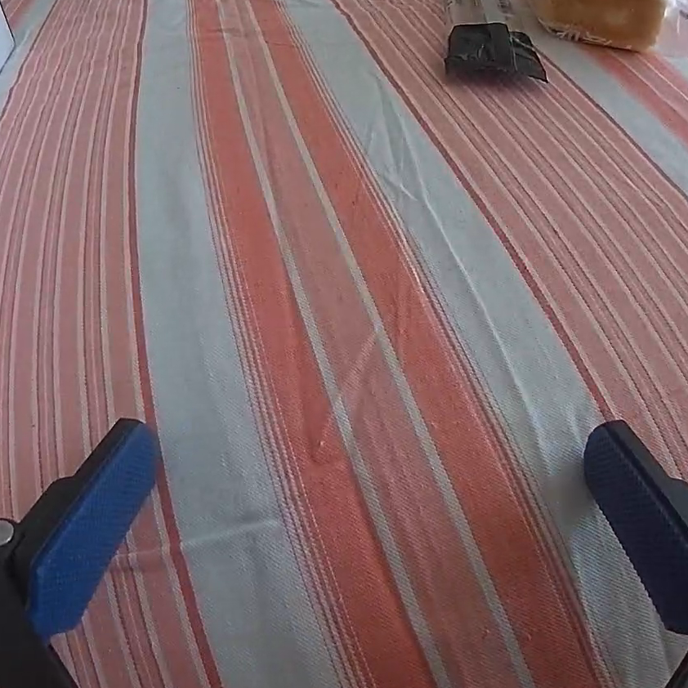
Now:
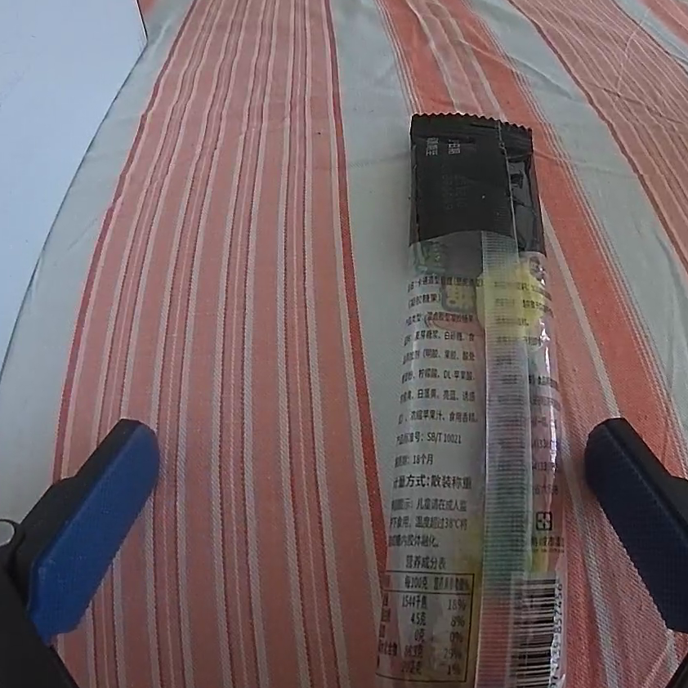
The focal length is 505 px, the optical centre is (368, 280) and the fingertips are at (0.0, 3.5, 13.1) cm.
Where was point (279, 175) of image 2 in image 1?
[96, 97]
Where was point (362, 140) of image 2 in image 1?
[153, 64]
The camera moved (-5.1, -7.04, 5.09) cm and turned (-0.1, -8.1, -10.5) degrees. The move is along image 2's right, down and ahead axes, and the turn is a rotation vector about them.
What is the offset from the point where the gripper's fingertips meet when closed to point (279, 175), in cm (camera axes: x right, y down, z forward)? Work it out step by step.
Same point in image 1: (96, 97)
Lens distortion: too large to triangulate
Estimated depth ≈ 16.5 cm
Right of the camera = (x - centre x) * depth / focal length = (279 - 368) * 16.5 / 505 = -2.9 cm
Down from the camera = (y - centre y) * depth / focal length = (175 - 280) * 16.5 / 505 = -3.4 cm
From the fingertips = (right, down, depth) - fingertips = (-2.9, -3.4, 16.5) - (0.0, 3.5, 13.1) = (-2.9, -6.9, 3.4) cm
Between the fingers? no
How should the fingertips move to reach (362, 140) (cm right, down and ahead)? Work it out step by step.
Same point in image 1: (153, 64)
Lens distortion: too large to triangulate
Estimated depth ≈ 17.4 cm
Right of the camera ≈ -0.2 cm
Down from the camera ≈ -5.0 cm
From the fingertips = (right, down, depth) - fingertips = (-0.2, -5.0, 17.4) - (0.0, 3.5, 13.1) = (-0.2, -8.5, 4.3) cm
Between the fingers? no
